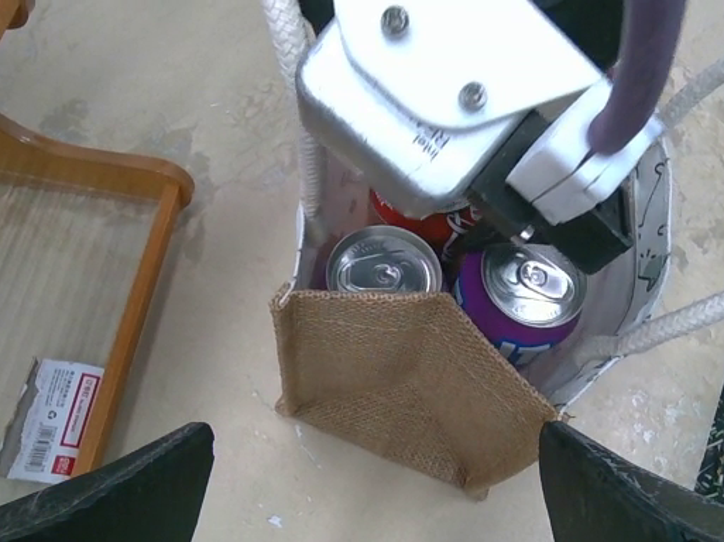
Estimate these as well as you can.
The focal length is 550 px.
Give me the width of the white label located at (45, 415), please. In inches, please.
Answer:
Approximately 1.5 in.
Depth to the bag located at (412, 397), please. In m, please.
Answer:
It's about 0.292 m away.
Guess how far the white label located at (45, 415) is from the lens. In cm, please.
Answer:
I'd say 30.6 cm.
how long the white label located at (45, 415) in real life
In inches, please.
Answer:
Around 2.7 in, longest side.
